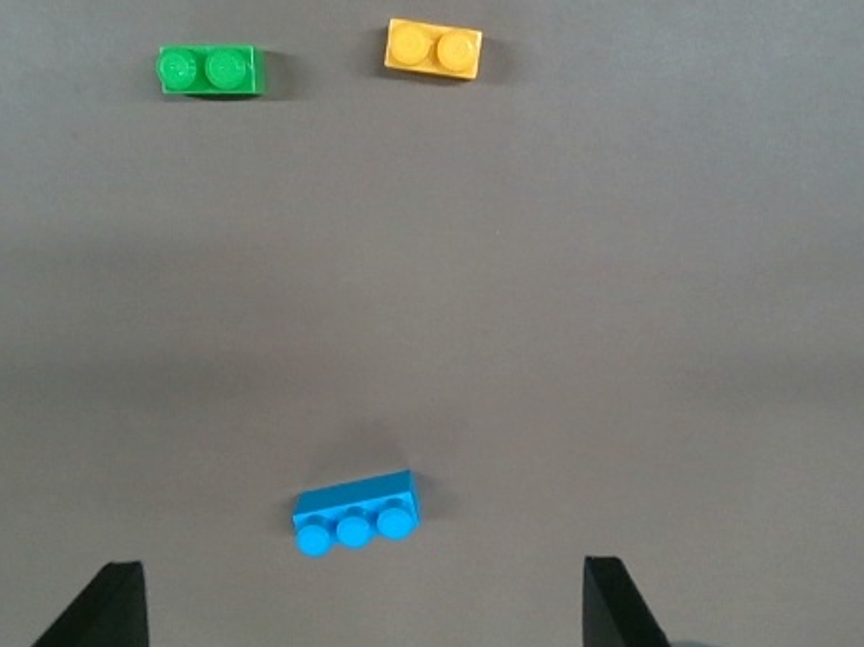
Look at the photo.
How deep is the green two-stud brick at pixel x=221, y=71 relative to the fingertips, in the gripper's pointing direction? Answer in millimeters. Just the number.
330
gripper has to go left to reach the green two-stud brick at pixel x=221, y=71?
yep
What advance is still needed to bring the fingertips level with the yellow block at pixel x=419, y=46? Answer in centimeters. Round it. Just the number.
33
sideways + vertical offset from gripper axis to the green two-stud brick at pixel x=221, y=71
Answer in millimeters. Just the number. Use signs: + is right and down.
-116, -178
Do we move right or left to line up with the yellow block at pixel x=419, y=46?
right
